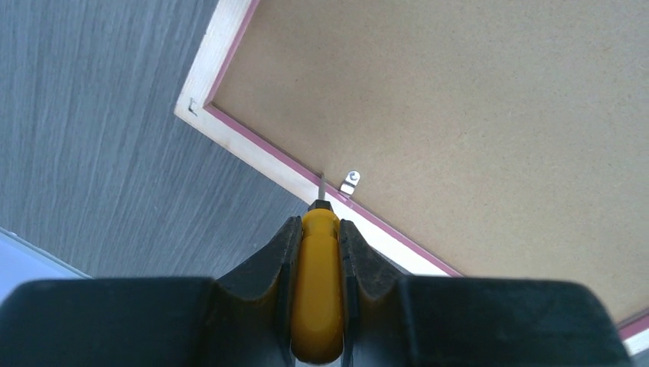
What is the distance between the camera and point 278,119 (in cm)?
20.9

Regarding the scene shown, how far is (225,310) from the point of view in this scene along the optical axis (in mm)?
42

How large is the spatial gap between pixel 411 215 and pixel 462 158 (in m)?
0.05

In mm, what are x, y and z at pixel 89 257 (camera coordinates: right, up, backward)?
(-220, -67, -306)

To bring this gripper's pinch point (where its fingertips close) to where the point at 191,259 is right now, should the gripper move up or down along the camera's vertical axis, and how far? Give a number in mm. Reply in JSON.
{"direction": "down", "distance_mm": 46}

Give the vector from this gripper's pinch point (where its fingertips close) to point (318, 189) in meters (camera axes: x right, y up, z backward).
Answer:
(-0.001, 0.015, -0.065)

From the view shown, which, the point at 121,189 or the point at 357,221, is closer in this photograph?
the point at 357,221

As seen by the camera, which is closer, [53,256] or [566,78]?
[566,78]

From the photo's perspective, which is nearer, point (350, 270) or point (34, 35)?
point (350, 270)

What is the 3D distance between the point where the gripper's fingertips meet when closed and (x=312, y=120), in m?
0.08

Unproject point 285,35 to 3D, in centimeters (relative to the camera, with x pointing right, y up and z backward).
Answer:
(-2.1, 8.4, -18.4)

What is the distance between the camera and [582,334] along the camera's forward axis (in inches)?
1.21

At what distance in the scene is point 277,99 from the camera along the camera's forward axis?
20.3 cm

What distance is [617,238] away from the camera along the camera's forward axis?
0.671ft

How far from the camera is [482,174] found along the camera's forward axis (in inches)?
7.90

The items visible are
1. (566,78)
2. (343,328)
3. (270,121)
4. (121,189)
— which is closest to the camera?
(343,328)

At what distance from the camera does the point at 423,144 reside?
199 mm

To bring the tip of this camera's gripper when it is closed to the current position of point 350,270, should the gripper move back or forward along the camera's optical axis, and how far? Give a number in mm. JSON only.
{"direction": "back", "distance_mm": 63}

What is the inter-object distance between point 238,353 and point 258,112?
0.578 feet

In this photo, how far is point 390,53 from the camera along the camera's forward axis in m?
0.18

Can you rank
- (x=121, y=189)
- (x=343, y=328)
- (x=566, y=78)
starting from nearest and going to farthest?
(x=343, y=328) < (x=566, y=78) < (x=121, y=189)

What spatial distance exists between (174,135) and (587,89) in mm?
249

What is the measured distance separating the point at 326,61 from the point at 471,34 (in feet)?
0.25

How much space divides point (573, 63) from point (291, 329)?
18.3cm

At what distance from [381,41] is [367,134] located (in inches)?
2.09

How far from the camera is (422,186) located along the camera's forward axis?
0.21m

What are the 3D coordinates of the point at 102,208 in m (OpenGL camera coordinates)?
(-0.186, -0.019, -0.275)
